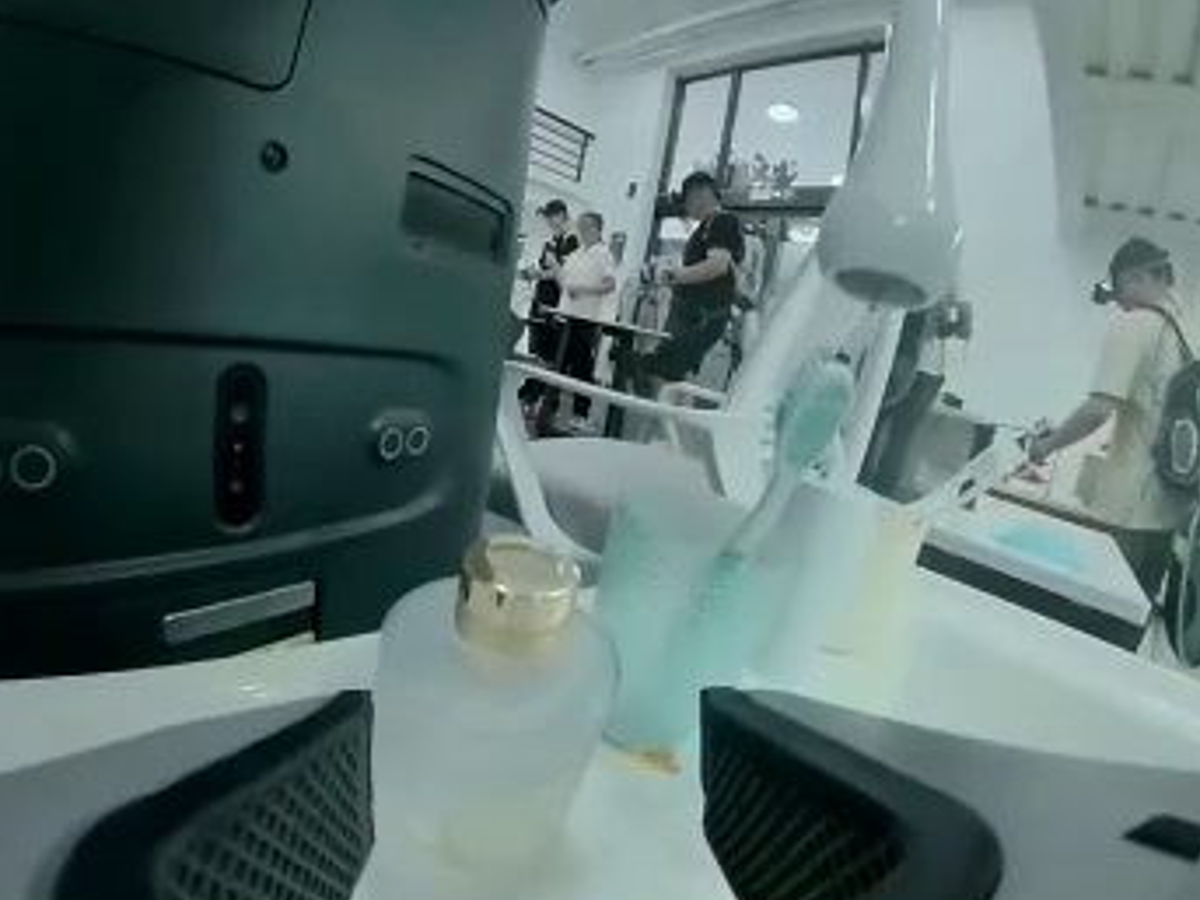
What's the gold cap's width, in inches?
1.1 inches.
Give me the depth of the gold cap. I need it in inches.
4.9 inches.
